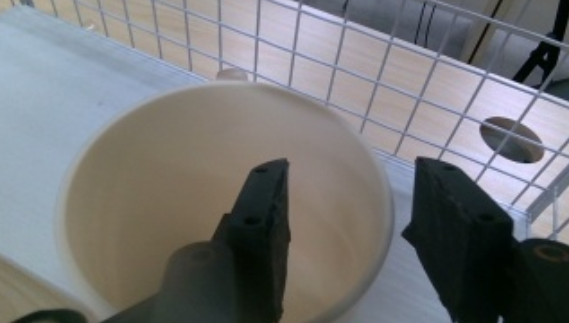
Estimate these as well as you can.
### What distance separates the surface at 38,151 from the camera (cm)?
approx. 22.1 cm

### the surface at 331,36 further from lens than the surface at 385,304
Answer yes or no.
yes

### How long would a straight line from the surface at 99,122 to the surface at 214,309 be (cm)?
approx. 21.5 cm

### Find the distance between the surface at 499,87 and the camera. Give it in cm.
approx. 32.8 cm

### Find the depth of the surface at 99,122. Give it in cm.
approx. 24.0 cm

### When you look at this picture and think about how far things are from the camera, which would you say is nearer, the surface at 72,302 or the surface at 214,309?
the surface at 214,309

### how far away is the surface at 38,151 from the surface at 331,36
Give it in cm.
approx. 24.4 cm

